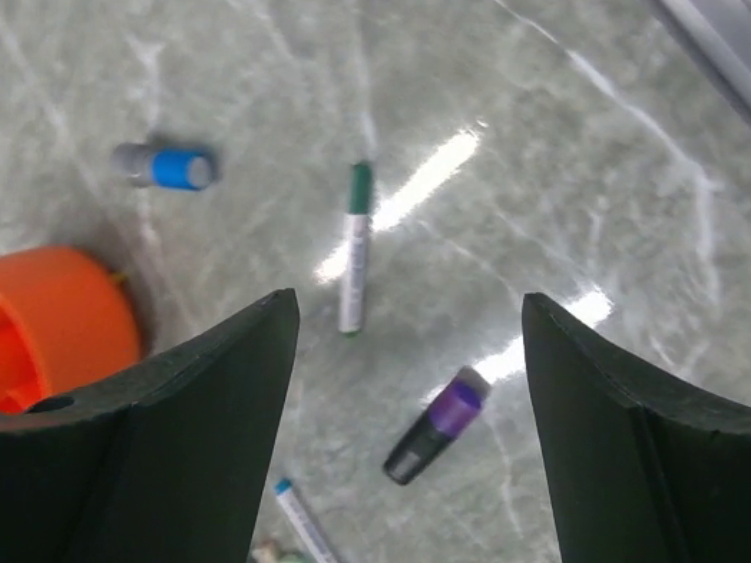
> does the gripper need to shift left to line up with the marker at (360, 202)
yes
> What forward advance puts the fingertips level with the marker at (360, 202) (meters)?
about 0.161 meters
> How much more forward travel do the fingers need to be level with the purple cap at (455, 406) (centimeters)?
about 6.8 centimeters
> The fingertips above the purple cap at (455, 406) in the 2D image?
yes
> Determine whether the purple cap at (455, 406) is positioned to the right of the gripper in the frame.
yes
